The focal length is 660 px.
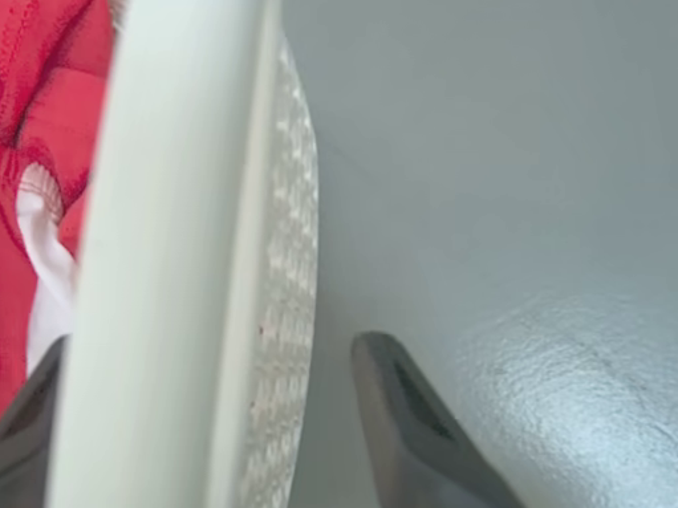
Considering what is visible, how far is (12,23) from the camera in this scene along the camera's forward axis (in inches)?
5.49

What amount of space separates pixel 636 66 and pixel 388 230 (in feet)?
0.254

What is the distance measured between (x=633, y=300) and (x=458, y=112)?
6.9 cm

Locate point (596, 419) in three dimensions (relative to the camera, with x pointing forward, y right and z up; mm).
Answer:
(182, 66, -43)

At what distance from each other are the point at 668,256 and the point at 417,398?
0.118m

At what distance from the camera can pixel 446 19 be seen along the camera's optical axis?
0.202 meters

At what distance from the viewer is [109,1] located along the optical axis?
0.503 feet

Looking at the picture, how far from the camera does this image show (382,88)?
20.1 cm

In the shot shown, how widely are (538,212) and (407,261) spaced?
1.43 inches

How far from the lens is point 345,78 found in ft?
0.664

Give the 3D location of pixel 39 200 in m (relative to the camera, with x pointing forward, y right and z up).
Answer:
(0.141, -0.068, 0.013)

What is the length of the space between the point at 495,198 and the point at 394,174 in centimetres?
2.8

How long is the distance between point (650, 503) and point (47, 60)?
186 millimetres

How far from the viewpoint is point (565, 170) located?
19.3 cm

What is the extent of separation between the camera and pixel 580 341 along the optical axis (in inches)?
7.30

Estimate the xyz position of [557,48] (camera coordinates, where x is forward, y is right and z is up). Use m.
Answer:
(0.198, 0.059, 0.057)

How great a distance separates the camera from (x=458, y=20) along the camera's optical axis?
0.663 feet

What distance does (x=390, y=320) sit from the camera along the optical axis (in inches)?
7.51
